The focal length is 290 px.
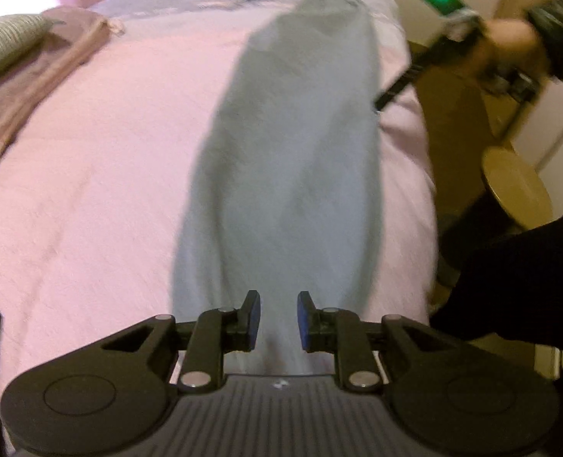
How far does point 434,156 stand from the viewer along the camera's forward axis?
1189 millimetres

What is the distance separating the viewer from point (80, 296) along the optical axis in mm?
271

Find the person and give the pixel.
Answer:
[519,276]

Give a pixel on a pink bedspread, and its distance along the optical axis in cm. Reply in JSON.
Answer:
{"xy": [115, 176], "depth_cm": 35.7}

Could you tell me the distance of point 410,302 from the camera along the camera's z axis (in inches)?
10.05

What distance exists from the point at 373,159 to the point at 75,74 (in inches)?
29.89

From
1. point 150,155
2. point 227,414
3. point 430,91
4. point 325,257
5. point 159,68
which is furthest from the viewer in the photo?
point 430,91

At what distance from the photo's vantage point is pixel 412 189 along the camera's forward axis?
31.3 cm

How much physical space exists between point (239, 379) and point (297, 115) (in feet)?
1.213

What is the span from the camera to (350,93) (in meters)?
0.399

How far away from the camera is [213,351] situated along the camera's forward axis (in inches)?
2.99

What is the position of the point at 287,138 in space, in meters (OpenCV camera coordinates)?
(0.007, -0.115, 0.355)

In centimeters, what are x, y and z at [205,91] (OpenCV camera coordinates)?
(-13.1, -23.8, 44.4)

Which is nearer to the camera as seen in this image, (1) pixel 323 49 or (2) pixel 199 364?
(2) pixel 199 364

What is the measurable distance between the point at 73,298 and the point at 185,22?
30.21 inches

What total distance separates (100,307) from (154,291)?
7.4 centimetres

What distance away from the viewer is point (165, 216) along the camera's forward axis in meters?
0.321

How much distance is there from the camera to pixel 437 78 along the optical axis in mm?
1544

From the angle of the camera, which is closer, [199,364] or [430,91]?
[199,364]
